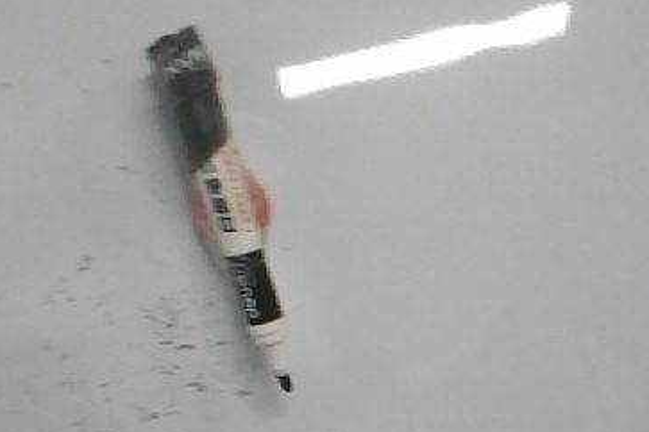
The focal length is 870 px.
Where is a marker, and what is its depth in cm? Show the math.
Position in the image: (233, 215)
Edge pixels: (163, 38), (285, 347)
Size in the image = √((285 - 163)² + (347 - 38)²) = 332 px
Actual size ≈ 11.9 cm
Distance = focal length × actual size / size in the image = 870 × 11.9 / 332 = 31.2 cm
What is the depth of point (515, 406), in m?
0.376
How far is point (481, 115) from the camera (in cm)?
34.6
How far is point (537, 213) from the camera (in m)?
0.358
